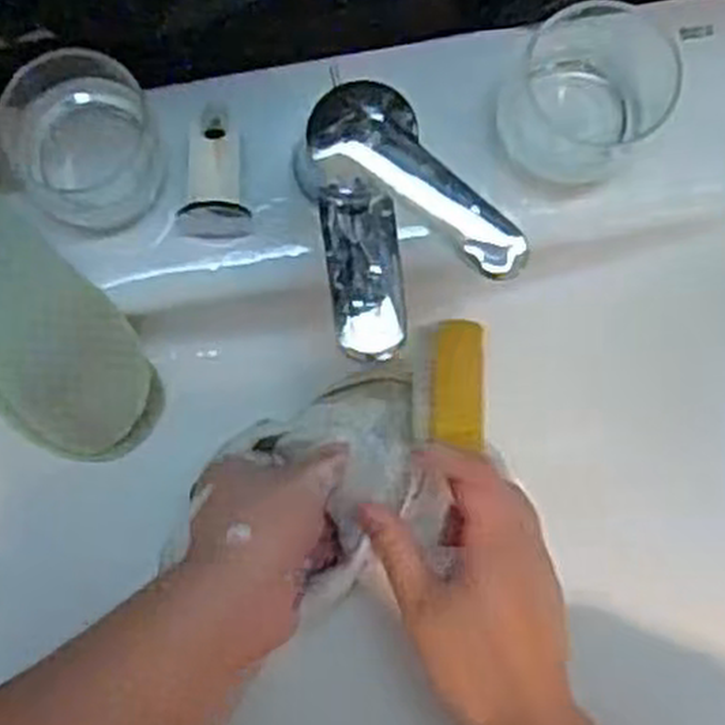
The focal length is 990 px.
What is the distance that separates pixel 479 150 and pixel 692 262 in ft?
0.43

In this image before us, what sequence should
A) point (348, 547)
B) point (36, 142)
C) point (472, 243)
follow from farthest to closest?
point (348, 547)
point (36, 142)
point (472, 243)

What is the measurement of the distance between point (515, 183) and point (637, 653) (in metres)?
0.27

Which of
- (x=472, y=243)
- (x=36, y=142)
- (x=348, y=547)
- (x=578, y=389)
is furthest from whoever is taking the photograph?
(x=578, y=389)

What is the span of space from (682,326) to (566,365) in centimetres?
6.6

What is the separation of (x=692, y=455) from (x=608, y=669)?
0.419ft

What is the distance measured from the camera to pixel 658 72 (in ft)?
1.68

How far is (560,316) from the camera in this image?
1.949ft

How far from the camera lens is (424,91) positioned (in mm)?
540

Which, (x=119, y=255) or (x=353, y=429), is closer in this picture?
(x=119, y=255)

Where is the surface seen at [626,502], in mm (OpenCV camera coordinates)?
(147, 78, 583)

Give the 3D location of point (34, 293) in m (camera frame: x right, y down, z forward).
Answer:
(-0.171, -0.036, 0.501)

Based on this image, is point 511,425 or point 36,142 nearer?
point 36,142

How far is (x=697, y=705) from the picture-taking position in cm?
55.2

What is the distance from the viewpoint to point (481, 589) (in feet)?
1.57

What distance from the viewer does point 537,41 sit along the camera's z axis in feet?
1.71

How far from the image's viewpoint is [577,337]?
1.943ft

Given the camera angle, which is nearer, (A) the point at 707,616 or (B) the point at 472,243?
(B) the point at 472,243

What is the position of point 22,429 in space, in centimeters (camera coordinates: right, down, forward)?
(-18.3, 3.6, 51.7)

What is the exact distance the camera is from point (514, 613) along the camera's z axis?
1.546ft

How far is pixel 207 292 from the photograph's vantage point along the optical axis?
52.5 cm

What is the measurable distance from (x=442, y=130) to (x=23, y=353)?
25.6cm

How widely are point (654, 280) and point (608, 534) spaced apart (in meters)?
0.15
